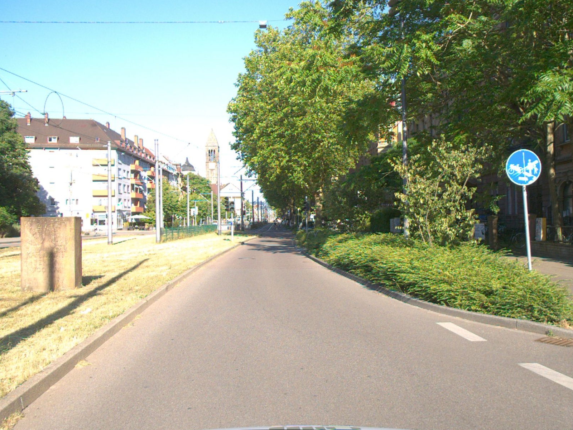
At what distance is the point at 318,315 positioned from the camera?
9615 millimetres

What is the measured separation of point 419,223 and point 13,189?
75.5 meters

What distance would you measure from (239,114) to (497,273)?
39249 millimetres

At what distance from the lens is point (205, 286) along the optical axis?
1426 cm

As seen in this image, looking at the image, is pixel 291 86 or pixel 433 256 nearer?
pixel 433 256

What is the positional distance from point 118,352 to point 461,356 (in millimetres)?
3998

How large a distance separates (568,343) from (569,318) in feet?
3.25

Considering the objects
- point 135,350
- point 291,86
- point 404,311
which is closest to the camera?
point 135,350

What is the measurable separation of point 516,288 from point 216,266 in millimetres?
13656

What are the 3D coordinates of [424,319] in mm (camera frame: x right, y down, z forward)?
(2220, 1586, 9287)

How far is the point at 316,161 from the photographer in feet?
145

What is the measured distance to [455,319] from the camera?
926 centimetres

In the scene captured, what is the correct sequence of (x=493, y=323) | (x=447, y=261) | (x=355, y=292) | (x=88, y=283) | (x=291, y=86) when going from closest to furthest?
1. (x=493, y=323)
2. (x=447, y=261)
3. (x=355, y=292)
4. (x=88, y=283)
5. (x=291, y=86)

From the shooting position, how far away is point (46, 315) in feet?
31.5

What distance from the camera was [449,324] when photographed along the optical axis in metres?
8.79

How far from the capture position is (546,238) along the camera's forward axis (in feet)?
68.2

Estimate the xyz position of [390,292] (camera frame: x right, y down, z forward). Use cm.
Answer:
(220, 156, 1219)

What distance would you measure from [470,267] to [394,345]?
3.66 meters

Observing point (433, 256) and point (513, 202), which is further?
point (513, 202)

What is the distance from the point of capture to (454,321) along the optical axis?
29.4ft

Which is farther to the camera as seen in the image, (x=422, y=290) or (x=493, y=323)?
(x=422, y=290)

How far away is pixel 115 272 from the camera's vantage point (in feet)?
63.0

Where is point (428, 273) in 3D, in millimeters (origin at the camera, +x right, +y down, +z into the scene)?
(2735, 1072, 11134)
